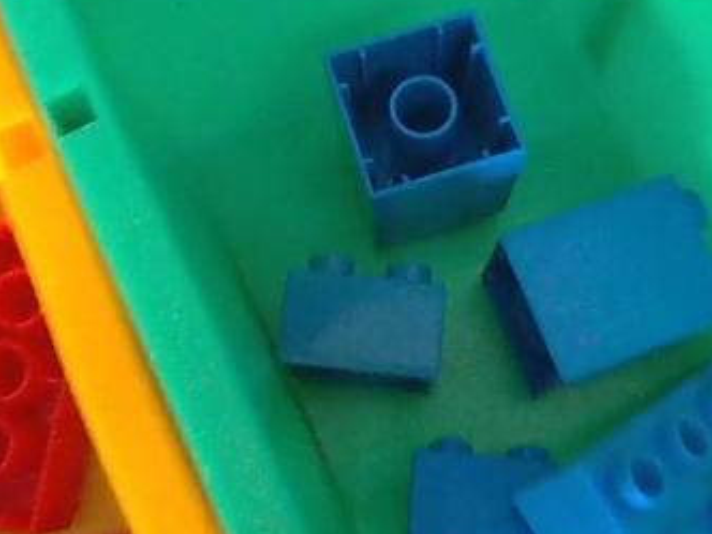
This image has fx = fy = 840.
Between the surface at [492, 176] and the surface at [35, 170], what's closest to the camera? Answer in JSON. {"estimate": "surface at [35, 170]"}
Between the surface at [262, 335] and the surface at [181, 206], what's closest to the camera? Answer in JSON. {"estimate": "surface at [181, 206]"}
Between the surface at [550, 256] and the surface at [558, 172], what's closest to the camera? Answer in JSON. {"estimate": "surface at [550, 256]"}
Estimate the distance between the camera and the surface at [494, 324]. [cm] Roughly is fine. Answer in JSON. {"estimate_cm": 19}
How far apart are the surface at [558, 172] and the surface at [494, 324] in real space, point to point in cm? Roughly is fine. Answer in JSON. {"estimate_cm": 4}
